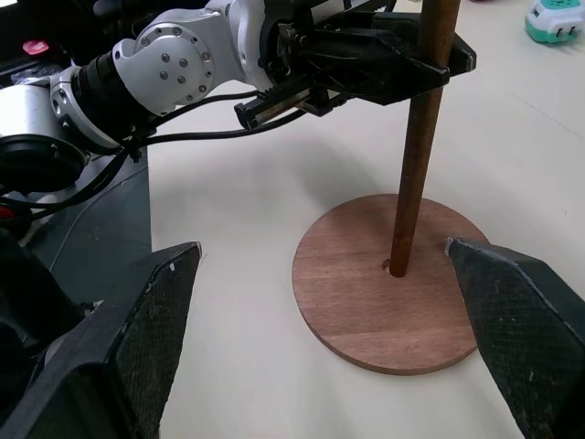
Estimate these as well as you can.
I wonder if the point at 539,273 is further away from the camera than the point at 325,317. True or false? false
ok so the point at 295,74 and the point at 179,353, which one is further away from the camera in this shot the point at 295,74
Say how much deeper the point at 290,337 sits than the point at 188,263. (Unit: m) around 0.150 m
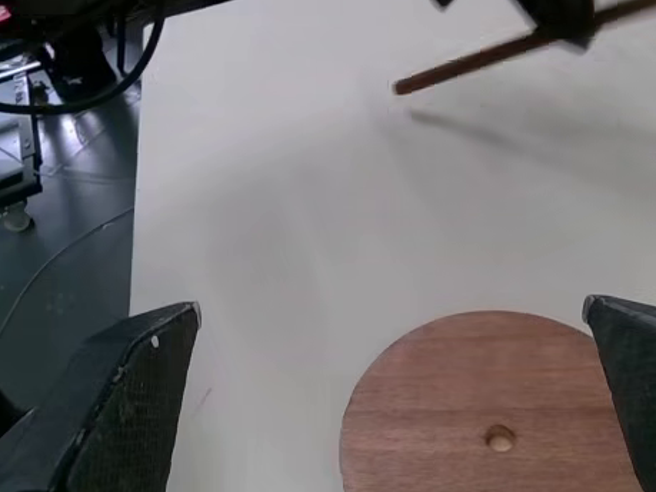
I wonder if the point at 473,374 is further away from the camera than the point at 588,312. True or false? true
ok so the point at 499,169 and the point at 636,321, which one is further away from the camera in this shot the point at 499,169
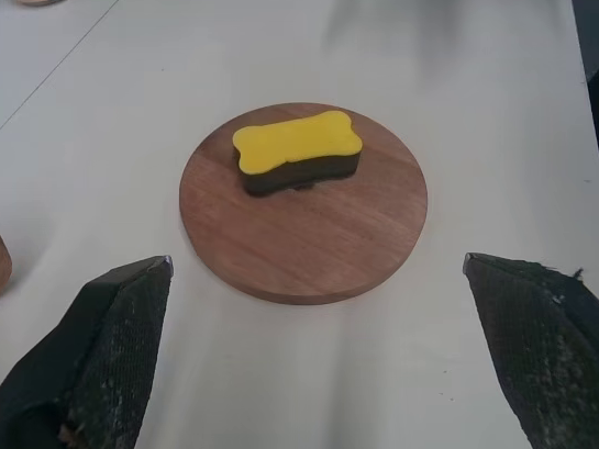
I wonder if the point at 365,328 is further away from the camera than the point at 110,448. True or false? true
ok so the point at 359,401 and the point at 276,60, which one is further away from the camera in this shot the point at 276,60
